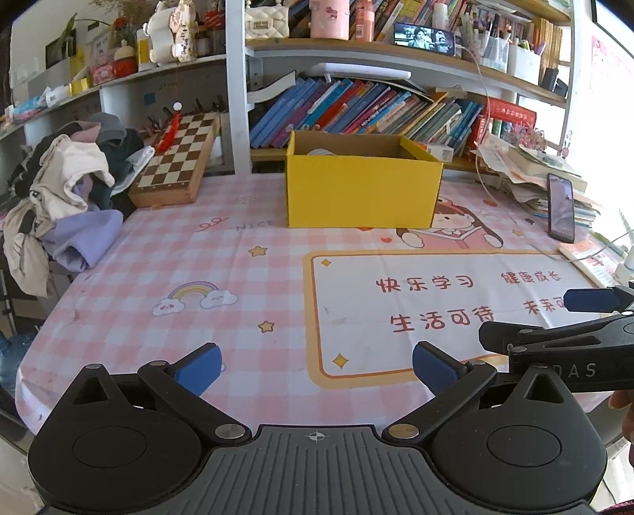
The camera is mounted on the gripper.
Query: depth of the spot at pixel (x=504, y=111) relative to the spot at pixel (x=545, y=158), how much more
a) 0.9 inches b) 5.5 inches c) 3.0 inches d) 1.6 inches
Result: b
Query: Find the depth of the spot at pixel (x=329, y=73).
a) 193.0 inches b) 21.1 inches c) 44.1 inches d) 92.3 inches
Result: b
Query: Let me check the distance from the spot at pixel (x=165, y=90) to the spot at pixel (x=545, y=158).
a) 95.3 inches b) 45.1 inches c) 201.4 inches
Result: b
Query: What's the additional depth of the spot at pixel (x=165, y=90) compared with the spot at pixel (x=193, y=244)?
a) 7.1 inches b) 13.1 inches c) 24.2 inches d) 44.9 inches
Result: b
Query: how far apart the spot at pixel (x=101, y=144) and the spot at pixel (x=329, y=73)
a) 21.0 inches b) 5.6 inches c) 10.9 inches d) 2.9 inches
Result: a
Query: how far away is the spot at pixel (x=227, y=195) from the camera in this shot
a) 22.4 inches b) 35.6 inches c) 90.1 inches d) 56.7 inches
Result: a
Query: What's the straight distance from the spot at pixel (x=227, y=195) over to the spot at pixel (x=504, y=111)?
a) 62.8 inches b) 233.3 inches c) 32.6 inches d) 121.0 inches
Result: c
